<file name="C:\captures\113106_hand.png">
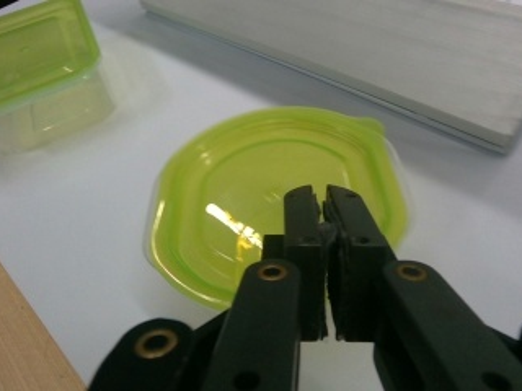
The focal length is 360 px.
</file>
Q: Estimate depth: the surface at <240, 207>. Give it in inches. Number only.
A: 7.1
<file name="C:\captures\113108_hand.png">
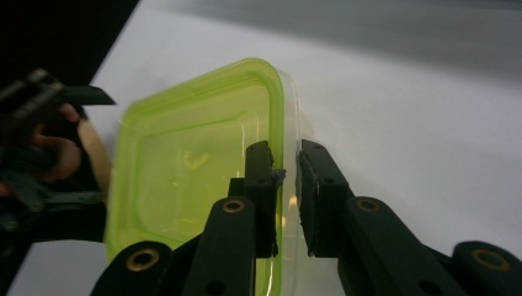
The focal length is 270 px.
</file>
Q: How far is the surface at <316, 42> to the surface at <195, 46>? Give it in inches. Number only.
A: 6.2
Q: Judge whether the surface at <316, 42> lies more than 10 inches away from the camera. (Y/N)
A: N.
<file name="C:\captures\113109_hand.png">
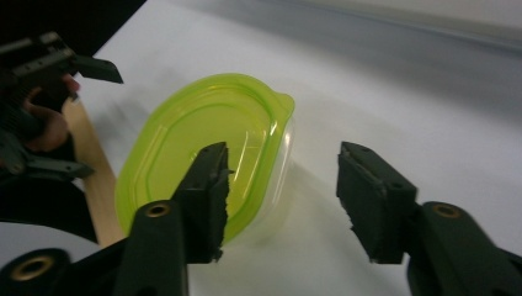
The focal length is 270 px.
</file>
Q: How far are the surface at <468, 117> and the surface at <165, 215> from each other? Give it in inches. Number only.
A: 6.4
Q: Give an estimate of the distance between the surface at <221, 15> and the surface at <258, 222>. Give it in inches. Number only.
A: 10.0
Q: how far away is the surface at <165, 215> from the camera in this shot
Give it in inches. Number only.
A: 2.6
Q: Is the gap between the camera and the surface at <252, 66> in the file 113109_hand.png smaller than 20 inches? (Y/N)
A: Y.
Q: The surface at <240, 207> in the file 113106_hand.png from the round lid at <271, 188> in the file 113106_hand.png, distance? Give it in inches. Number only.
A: 0.7
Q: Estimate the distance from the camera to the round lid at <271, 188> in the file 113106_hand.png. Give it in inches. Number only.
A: 7.2
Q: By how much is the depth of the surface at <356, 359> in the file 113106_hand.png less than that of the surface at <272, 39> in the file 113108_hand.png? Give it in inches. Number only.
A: 2.5
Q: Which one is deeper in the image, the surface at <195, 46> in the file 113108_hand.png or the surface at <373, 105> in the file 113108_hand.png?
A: surface at <195, 46> in the file 113108_hand.png
